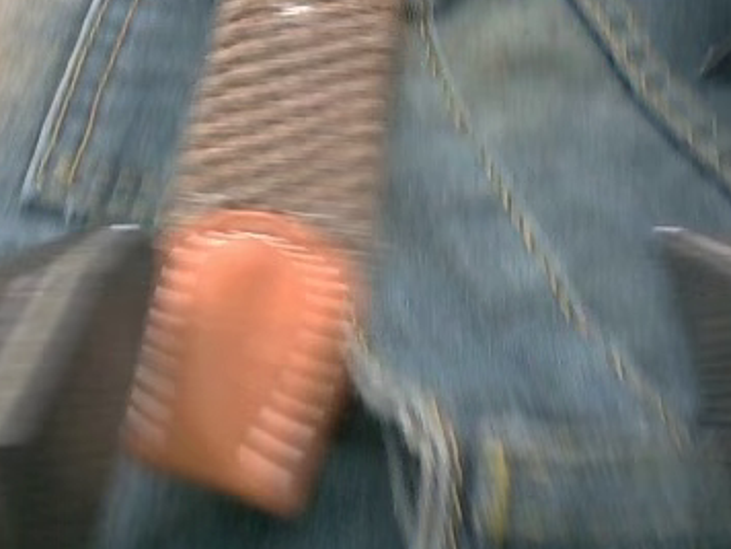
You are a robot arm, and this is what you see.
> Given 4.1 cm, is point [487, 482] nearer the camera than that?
Nope.
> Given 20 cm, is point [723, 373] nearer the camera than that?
Yep.
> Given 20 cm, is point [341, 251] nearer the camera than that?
Yep.
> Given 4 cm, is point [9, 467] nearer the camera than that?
Nope.
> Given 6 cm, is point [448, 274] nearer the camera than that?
Nope.
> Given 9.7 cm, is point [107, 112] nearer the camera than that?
Nope.
